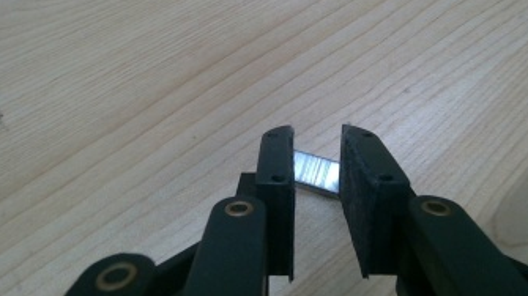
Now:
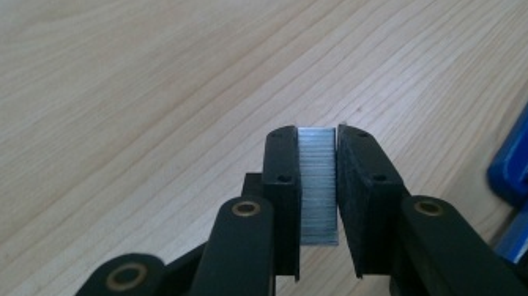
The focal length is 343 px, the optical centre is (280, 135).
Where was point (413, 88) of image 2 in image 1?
[474, 71]
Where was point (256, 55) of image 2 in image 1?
[292, 25]
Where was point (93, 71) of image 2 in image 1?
[118, 32]
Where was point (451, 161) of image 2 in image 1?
[518, 158]
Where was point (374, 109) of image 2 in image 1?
[425, 91]
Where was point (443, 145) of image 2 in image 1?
[509, 138]
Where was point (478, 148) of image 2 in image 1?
out of view
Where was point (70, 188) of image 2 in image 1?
[78, 149]
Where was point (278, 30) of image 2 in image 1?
[319, 0]
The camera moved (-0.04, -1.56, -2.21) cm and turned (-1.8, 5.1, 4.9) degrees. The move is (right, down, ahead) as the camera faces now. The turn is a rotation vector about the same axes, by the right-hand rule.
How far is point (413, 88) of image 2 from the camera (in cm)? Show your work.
Match in image 1: (474, 71)
Lens distortion: small
Corrected for the turn = (474, 71) rotated by (1.8, -5.1, -4.9) degrees = (430, 48)
Shift in y = 48 - 88 = -40 px
Pixels from centre = 48 - 135 = -87 px
Depth = (focal length · move down - pixels from centre · move ahead) / shift = (343 · (-1.56) - (-87) · (-2.21)) / (-40) = (-535.08 - 192.27) / (-40) = -727.35 / (-40) = 18.2 cm
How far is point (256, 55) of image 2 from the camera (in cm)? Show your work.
Match in image 1: (292, 25)
Lens distortion: small
Corrected for the turn = (292, 25) rotated by (1.8, -5.1, -4.9) degrees = (251, 13)
Shift in y = 13 - 55 = -42 px
Pixels from centre = 13 - 135 = -122 px
Depth = (focal length · move down - pixels from centre · move ahead) / shift = (343 · (-1.56) - (-122) · (-2.21)) / (-42) = (-535.08 - 269.62) / (-42) = -804.7 / (-42) = 19.2 cm
